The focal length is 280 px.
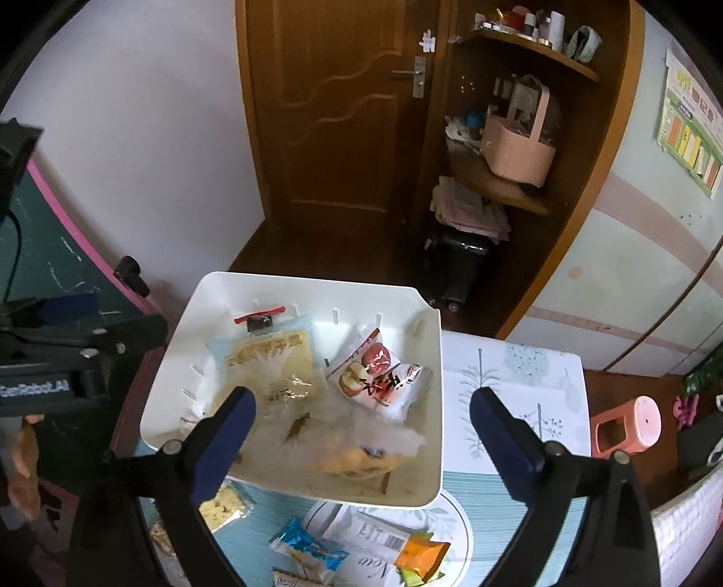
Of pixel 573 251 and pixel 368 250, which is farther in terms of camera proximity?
pixel 368 250

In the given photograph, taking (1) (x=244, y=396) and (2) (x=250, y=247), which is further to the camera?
(2) (x=250, y=247)

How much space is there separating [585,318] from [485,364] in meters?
0.784

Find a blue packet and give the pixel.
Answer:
(307, 549)

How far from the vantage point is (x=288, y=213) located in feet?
4.845

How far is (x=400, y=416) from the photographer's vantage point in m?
0.292

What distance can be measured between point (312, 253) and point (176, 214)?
29.67 inches

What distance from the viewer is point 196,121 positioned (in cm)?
72.6

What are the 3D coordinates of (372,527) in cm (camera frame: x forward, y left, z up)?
(22.2, -1.0, -22.4)

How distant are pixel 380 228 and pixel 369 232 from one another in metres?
0.069

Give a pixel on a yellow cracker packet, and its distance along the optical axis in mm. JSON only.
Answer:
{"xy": [271, 357], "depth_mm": 323}

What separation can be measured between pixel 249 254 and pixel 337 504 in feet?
4.490

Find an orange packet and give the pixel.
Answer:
(423,556)

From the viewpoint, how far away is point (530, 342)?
0.960 m

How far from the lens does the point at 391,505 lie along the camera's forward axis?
0.191 metres

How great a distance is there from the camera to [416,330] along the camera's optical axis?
0.365m

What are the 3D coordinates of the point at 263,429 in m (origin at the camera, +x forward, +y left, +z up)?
(0.296, 0.119, -0.143)

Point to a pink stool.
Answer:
(633,429)

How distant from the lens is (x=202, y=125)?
0.768m

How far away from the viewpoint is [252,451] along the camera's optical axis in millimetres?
281

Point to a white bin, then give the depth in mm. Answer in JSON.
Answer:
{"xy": [434, 452], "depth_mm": 227}

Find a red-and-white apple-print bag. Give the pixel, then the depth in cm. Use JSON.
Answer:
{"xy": [375, 370], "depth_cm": 30.7}

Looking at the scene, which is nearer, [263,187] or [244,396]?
[244,396]
